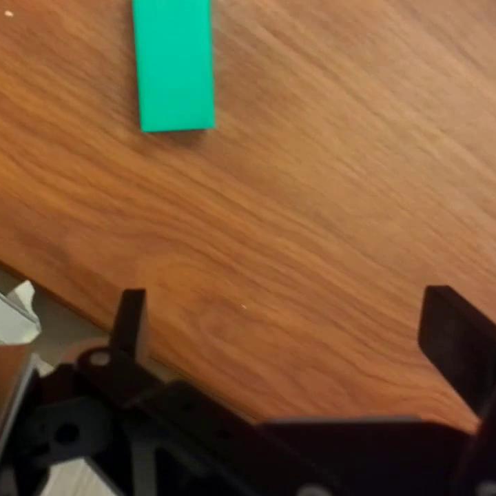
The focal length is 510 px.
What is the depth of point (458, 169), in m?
0.251
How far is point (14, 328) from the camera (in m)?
0.270
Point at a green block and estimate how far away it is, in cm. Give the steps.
Pixel: (171, 21)
Edges: (137, 66), (212, 63)
Size in pixels = sqrt((212 - 137)^2 + (66 - 63)^2) = 75 px
True size ≈ 3.4 cm
Depth = focal length * true size / size in pixels = 510 * 3.4 / 75 = 23.1 cm
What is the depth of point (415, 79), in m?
0.240
